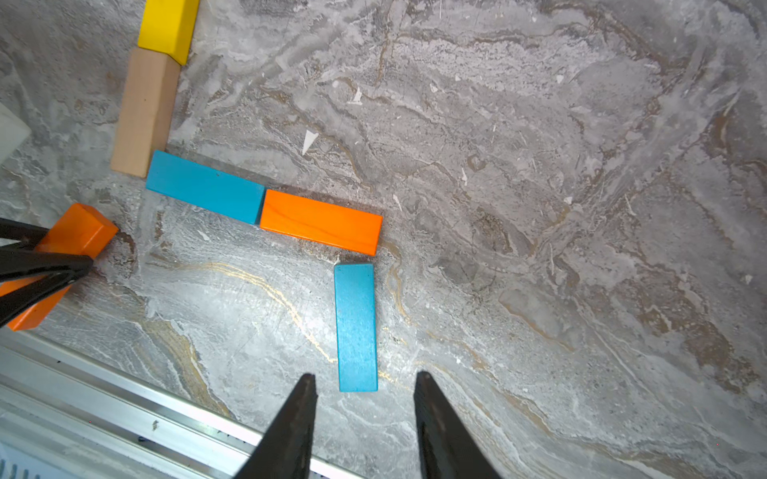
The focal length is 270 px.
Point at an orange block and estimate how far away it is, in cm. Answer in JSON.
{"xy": [322, 226], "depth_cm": 19.5}
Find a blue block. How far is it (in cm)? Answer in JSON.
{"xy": [205, 193], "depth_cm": 20.3}
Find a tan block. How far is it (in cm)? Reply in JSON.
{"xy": [143, 111], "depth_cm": 21.0}
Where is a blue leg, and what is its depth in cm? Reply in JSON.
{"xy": [357, 327], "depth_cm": 19.2}
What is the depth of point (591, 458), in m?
0.20
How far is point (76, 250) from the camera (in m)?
0.21
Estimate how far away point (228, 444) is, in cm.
22.0
